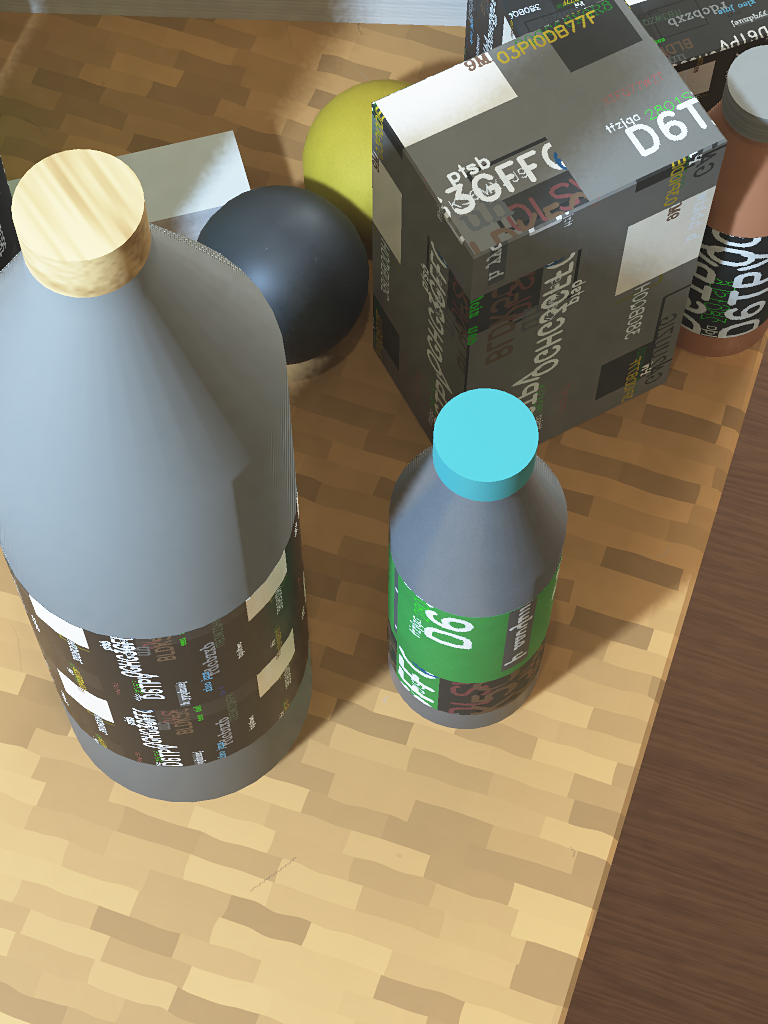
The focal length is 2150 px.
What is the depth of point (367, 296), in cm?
83.5
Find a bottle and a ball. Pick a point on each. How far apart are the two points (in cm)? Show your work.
Bottle: at (473, 563), depth ~ 64.1 cm
Ball: at (296, 263), depth ~ 76.8 cm
Gap across the image ~ 11.9 cm
Depth gap = 76.8 - 64.1 = 12.7 cm
Straight-line distance = sqrt(gap across the image**2 + depth gap**2) = sqrt(11.9**2 + 12.7**2) = 17.4 cm
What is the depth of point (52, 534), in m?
0.550
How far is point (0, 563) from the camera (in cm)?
78.7
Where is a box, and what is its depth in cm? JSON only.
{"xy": [540, 220], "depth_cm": 66.1}
